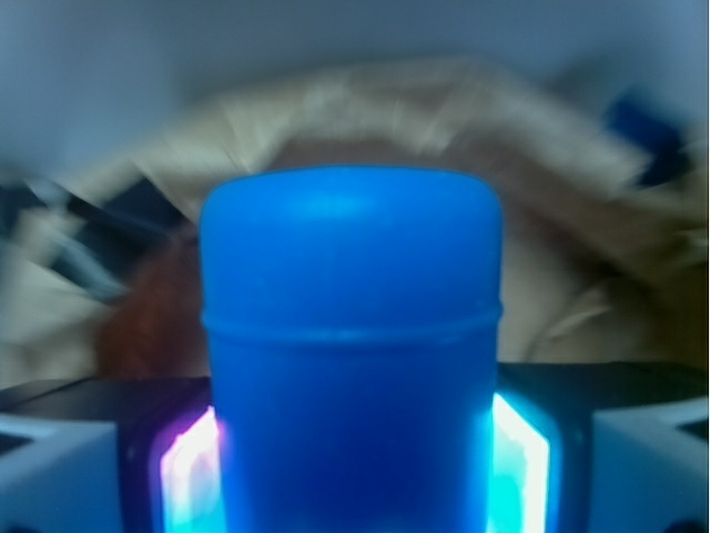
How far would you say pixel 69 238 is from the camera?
9.6 centimetres

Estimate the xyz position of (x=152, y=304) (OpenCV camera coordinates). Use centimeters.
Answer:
(-9.9, 1.8, 19.4)

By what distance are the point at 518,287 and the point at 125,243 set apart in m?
0.18

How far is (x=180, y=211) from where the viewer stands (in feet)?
0.35

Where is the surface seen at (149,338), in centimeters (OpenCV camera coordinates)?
(-10.2, 3.6, 19.5)

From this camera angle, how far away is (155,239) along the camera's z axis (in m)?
0.10

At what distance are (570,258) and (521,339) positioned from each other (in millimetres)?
50

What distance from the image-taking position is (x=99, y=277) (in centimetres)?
9.8

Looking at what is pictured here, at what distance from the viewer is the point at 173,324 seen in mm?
200

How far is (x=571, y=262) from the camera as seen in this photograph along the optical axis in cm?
18.7

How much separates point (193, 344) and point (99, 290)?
10.9cm

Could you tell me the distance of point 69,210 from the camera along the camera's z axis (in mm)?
96

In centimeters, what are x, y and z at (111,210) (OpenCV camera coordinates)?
(-6.3, -1.7, 9.9)

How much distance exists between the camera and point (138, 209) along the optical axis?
0.10 meters

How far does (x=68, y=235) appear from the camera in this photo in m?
0.10
